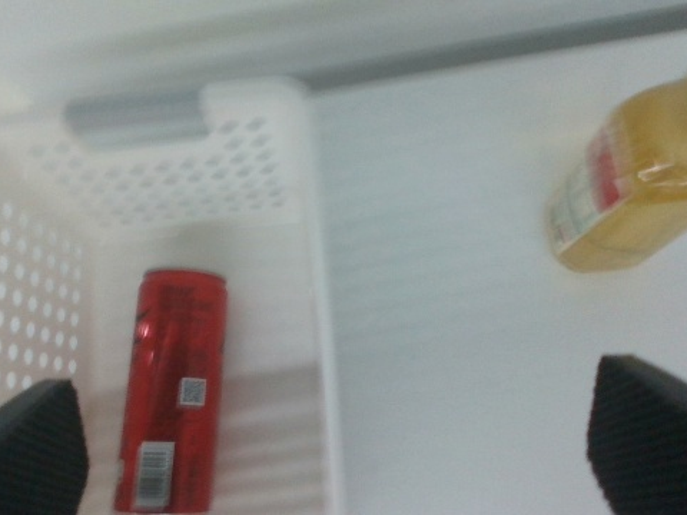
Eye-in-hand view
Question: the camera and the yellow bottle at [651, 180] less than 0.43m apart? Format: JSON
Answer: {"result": true}

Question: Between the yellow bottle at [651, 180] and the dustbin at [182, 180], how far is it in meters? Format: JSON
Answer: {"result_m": 0.256}

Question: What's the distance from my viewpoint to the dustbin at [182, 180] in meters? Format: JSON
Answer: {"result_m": 0.391}

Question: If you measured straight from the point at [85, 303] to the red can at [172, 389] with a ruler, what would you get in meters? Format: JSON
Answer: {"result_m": 0.106}

